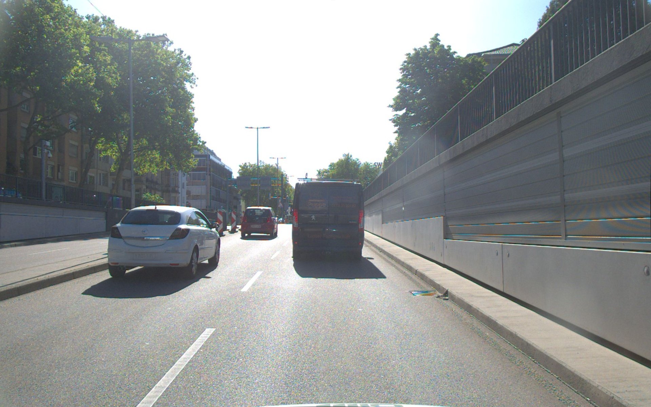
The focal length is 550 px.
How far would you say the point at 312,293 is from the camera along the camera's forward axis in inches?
384

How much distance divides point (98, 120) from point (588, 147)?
43.3 metres

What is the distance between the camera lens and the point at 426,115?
46540 millimetres

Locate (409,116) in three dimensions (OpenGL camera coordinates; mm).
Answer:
(7067, 7147, -49045)

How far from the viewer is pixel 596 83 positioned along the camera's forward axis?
5.58 metres

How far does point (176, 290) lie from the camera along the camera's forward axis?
9.73 meters

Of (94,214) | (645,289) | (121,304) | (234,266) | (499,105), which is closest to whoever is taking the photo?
(645,289)

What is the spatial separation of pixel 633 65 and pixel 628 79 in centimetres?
25

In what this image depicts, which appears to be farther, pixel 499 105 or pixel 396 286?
pixel 396 286

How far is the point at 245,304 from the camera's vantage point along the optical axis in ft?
27.7

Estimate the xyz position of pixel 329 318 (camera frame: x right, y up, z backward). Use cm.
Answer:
(-2, -156, -756)

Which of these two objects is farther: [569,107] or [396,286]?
[396,286]

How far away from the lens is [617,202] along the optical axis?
214 inches

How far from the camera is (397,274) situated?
12.3 m

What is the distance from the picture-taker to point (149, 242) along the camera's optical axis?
10079mm

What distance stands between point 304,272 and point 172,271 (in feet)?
10.2

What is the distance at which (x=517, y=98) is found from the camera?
8.62 m

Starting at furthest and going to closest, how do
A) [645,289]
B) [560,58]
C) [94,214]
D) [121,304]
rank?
[94,214] > [121,304] > [560,58] > [645,289]

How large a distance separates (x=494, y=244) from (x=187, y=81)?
2270 inches

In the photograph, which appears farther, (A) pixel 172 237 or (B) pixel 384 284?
(B) pixel 384 284

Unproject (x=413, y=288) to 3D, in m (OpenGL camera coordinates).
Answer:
(1.55, -1.58, -10.27)

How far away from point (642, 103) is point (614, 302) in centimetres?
183

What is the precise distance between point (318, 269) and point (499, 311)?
654 centimetres
